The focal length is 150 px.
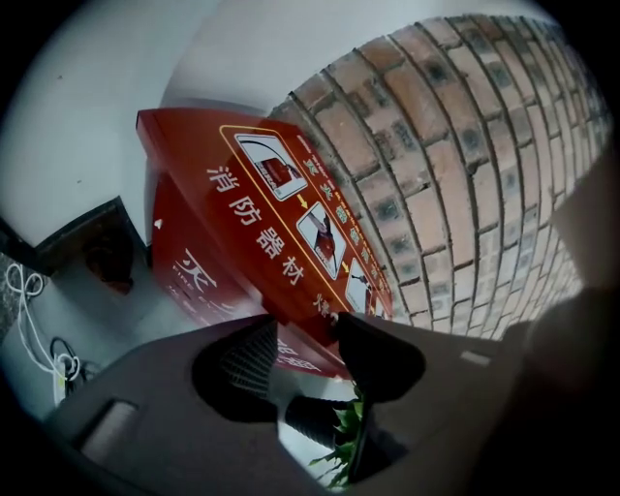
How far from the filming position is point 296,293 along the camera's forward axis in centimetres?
9.2

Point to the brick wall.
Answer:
(455, 174)

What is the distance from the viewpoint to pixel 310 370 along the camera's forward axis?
18.8cm

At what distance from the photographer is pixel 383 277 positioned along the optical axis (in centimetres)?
26.0

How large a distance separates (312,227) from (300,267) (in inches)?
1.65

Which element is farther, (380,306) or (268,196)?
(380,306)

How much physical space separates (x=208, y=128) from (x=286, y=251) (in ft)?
0.321

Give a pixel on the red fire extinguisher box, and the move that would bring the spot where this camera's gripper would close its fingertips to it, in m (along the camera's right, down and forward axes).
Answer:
[242,232], offset (-0.044, -0.060, -0.036)

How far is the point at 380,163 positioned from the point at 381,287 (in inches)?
7.94

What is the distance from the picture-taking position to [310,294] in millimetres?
99

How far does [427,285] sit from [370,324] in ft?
1.024

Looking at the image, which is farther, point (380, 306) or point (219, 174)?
point (380, 306)

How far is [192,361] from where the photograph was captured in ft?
0.114

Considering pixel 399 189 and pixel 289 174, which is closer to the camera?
pixel 289 174

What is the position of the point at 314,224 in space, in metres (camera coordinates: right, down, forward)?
(0.004, -0.018, 0.130)

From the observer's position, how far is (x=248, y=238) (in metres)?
0.076

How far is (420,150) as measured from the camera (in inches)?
6.35

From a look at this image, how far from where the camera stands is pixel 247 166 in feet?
0.288

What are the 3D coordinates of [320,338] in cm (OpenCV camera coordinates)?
(0.8, 6.7, 9.4)
